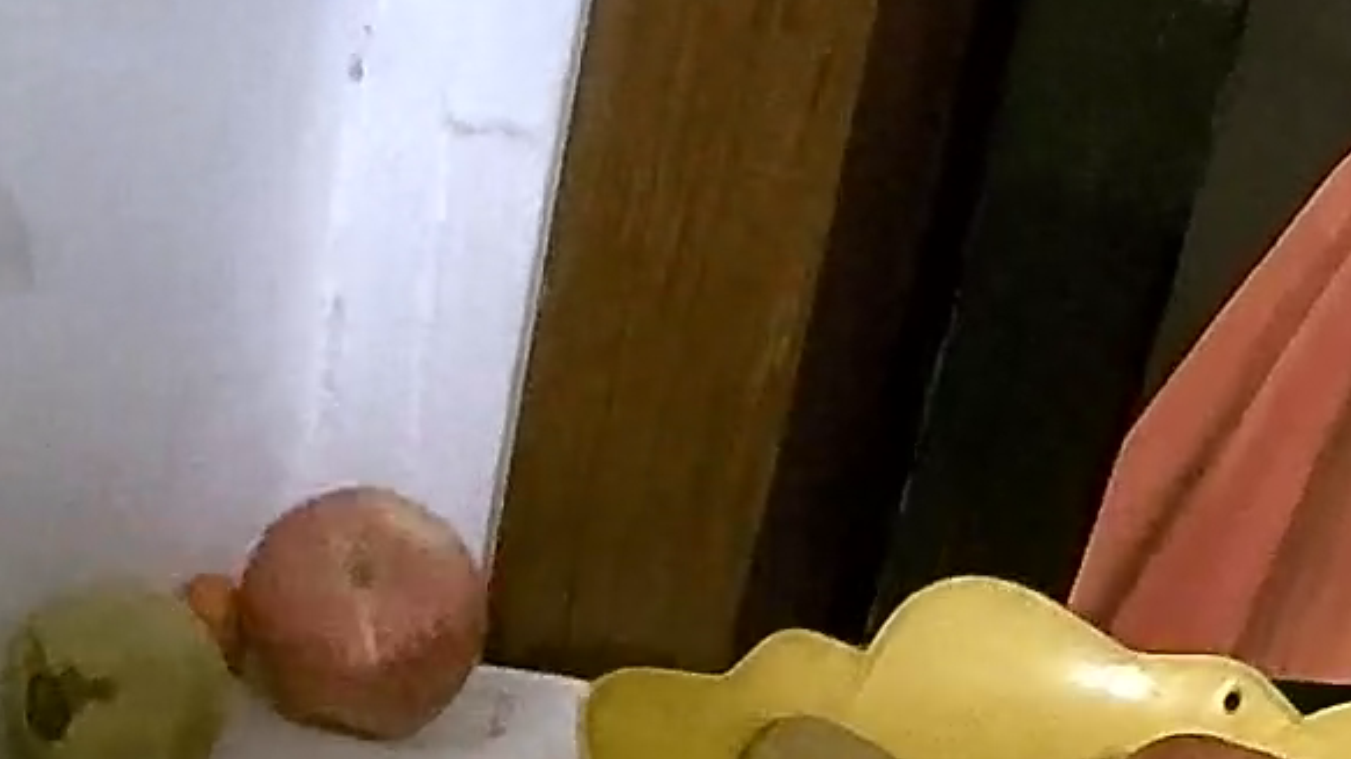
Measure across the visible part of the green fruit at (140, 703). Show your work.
True size ~ 5.6 cm
Endpoints: (6, 659), (222, 731)
Size in the image = sqrt((222 - 6)**2 + (731 - 659)**2) = 228 px
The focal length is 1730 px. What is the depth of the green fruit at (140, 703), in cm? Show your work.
Distance from the camera = focal length * true size / size in the image = 1730 * 5.6 / 228 = 42.5 cm
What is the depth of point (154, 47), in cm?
39.3
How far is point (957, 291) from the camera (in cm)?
69.6
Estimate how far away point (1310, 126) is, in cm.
70.4
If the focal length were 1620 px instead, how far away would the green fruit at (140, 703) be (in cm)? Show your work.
Distance from the camera = focal length * true size / size in the image = 1620 * 5.6 / 228 = 39.8 cm
